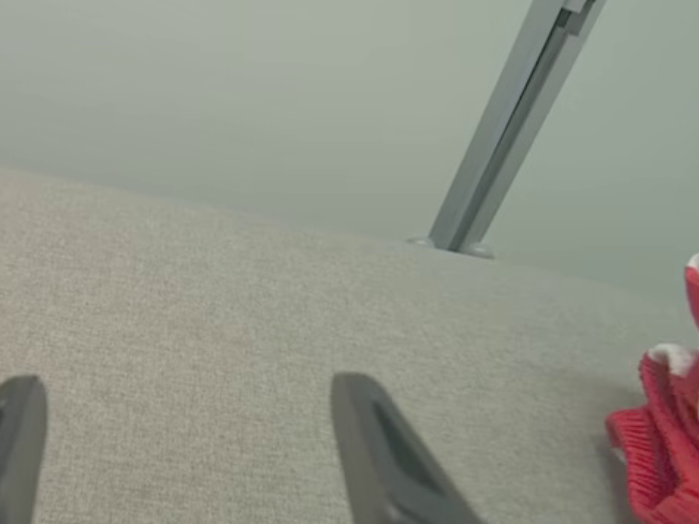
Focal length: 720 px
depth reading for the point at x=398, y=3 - 0.698 metres
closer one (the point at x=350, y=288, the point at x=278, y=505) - The point at x=278, y=505
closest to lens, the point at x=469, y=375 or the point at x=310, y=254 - The point at x=469, y=375
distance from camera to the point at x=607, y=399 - 0.374 metres
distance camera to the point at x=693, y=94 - 0.811 metres
